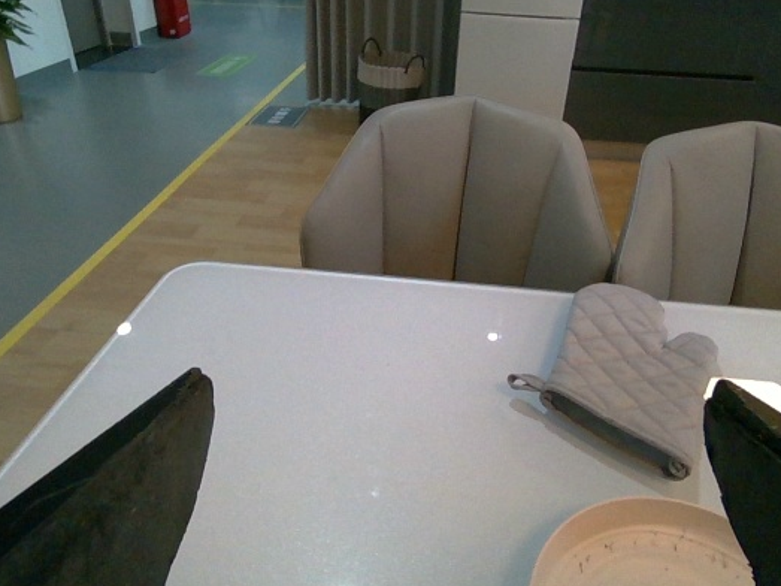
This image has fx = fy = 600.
The displacement from the fingertips to the plate seen at [638, 558] in the end-effector frame is 16.6 cm right, 33.2 cm down and 19.2 cm forward.
